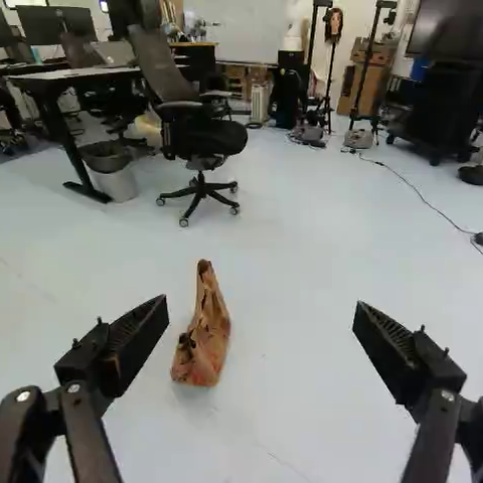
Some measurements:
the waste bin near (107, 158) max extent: 0.50 m
